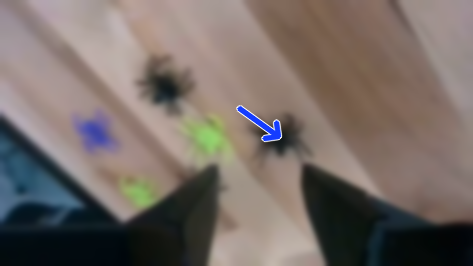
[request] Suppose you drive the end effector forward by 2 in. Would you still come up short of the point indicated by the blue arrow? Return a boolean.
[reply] false
